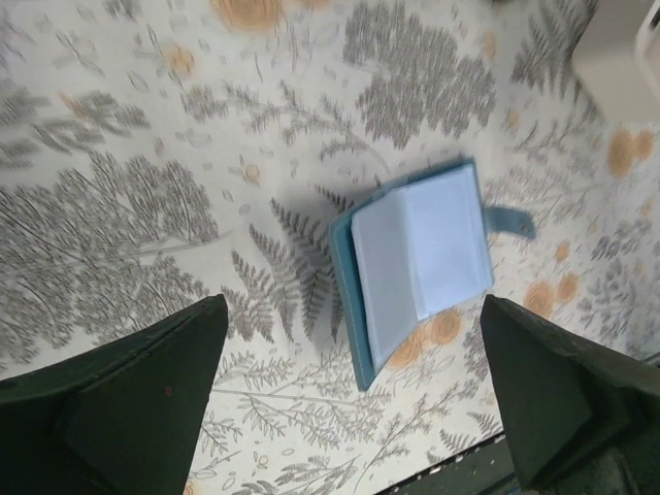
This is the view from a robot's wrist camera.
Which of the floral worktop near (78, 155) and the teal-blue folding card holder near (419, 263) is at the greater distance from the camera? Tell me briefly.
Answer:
the teal-blue folding card holder
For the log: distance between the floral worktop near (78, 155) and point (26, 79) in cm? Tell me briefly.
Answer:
3.6 cm or so.
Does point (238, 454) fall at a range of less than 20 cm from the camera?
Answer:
Nope
